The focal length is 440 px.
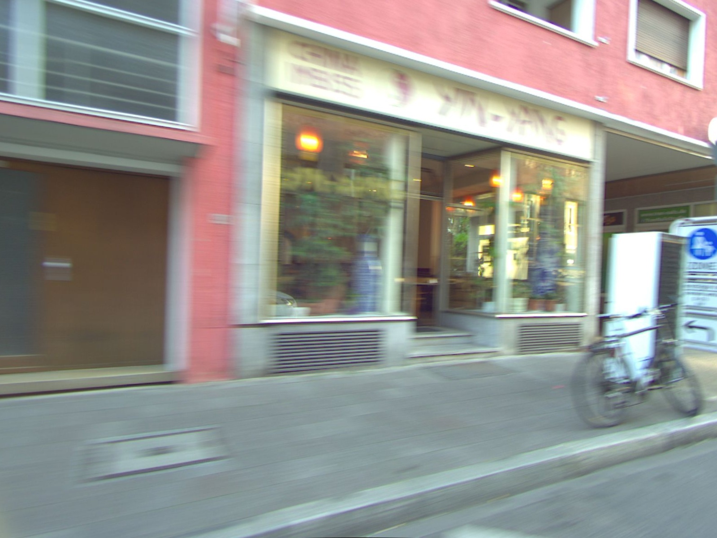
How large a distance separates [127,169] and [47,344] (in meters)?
1.88

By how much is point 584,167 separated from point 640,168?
451 centimetres

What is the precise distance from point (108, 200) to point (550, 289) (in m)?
7.02

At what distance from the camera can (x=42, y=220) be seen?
438 cm

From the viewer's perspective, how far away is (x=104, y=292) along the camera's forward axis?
182 inches

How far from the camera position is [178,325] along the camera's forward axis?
15.4 feet

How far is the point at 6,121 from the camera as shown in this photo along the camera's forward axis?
3758mm

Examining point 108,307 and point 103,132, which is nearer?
point 103,132

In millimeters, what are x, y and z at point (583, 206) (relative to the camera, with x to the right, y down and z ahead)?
(3918, -1047, 7655)

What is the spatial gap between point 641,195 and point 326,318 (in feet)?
42.2

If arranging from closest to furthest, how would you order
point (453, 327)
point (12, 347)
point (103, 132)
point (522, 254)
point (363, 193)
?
point (103, 132) → point (12, 347) → point (363, 193) → point (453, 327) → point (522, 254)

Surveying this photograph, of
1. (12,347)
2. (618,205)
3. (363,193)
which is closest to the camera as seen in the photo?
(12,347)

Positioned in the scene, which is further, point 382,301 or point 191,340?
point 382,301

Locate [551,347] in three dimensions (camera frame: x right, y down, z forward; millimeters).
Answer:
(3227, 1262, 7329)

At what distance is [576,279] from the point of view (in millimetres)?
7758

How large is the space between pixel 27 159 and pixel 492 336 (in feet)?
20.2

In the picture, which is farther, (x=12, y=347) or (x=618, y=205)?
(x=618, y=205)

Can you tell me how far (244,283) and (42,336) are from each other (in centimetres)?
199

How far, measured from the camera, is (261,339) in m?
5.08

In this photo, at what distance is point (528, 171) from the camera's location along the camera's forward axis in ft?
28.1

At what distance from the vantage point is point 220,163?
16.0ft

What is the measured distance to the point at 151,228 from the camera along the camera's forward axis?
15.9ft

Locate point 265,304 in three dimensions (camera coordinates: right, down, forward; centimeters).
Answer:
(-112, 42, 534)
